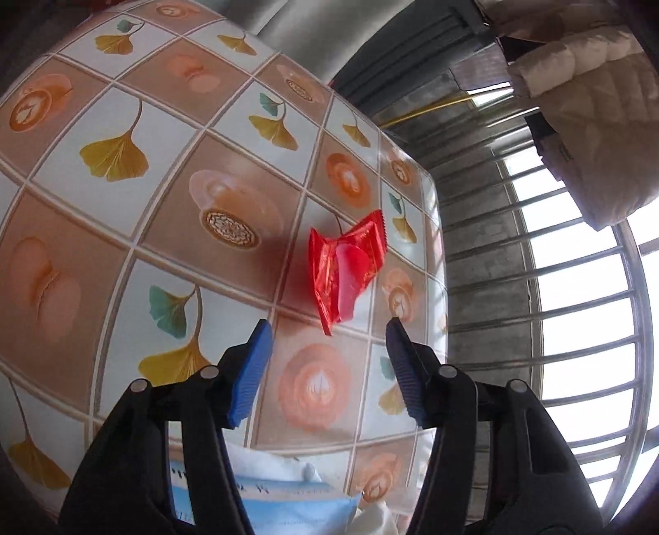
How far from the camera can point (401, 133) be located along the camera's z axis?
53.73 inches

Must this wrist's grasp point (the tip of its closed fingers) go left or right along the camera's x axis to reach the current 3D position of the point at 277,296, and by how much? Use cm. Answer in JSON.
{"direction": "left", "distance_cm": 3.5}

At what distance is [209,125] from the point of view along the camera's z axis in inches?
6.10

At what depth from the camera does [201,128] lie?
150mm

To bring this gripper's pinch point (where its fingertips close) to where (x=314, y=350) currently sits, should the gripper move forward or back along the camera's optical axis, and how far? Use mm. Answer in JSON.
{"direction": "forward", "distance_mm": 43}

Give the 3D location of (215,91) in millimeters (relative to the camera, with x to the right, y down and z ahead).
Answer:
(-98, -145, 163)

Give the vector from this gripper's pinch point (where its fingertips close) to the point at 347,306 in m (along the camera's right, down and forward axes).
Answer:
(0.012, -0.004, 0.046)

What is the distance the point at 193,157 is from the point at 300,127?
4.74 inches

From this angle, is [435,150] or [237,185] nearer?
[237,185]

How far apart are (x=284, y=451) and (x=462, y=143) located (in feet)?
4.90

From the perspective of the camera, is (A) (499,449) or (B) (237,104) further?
(B) (237,104)

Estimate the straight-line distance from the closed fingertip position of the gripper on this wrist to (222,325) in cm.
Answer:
6.2

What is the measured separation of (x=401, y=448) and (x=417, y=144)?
61.53 inches

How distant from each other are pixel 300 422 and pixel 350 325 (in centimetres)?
8.8

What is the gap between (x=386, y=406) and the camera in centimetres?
20.7

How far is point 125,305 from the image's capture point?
9.8 cm

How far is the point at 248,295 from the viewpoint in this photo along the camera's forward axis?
151 millimetres

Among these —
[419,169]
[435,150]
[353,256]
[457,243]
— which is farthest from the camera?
[435,150]

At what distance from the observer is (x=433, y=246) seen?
1.144ft

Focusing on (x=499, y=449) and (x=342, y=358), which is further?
(x=342, y=358)

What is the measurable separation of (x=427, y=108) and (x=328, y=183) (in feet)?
3.25

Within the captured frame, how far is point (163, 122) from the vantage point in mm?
129

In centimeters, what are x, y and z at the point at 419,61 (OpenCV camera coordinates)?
(23.9, -54.1, 49.3)

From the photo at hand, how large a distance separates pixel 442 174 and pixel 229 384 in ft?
4.56

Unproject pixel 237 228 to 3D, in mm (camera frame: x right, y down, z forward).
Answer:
(-61, -22, 156)

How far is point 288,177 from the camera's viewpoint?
0.648ft

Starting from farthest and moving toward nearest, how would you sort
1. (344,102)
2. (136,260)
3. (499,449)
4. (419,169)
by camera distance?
1. (419,169)
2. (344,102)
3. (136,260)
4. (499,449)
